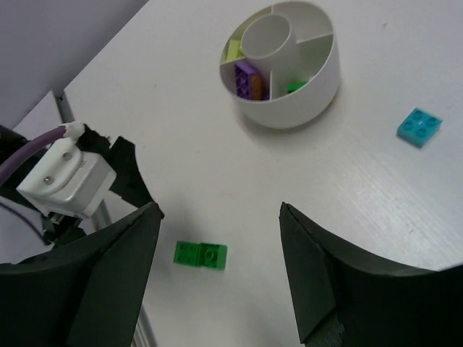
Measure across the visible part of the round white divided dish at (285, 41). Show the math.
True size ≈ 14.6 cm
Edges: (221, 78), (338, 54)
Size in pixels = √((338 − 221)² + (78 − 54)²) = 119 px
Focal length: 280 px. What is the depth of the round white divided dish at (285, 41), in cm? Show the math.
Distance from the camera = focal length × true size / size in pixels = 280 × 14.6 / 119 = 34.4 cm
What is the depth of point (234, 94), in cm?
38.0
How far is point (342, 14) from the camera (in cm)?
43.0
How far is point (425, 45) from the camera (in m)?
0.361
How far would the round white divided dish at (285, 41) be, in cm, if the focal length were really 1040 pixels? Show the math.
Distance from the camera = focal length × true size / size in pixels = 1040 × 14.6 / 119 = 127.6 cm
